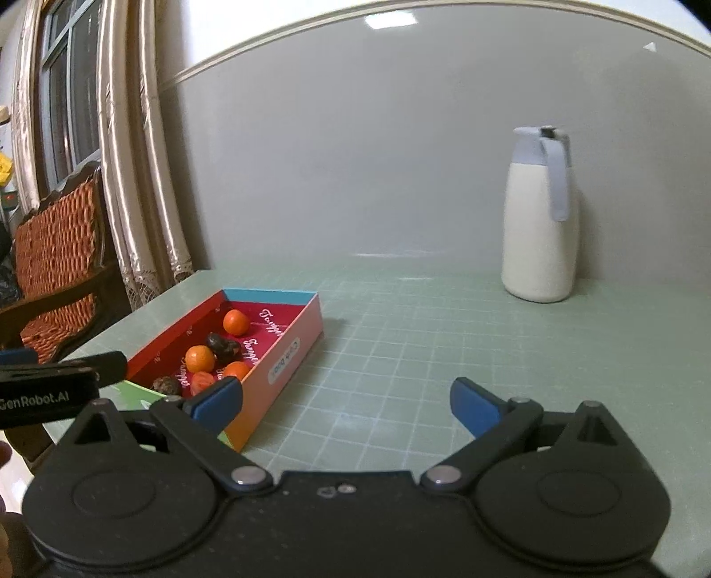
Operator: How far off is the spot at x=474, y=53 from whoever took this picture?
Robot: approx. 42.5 centimetres
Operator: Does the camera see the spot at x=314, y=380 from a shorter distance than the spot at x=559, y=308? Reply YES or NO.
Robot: YES
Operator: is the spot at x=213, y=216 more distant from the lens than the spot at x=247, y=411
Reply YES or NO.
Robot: YES
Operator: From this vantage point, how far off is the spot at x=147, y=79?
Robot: approx. 57.8 centimetres
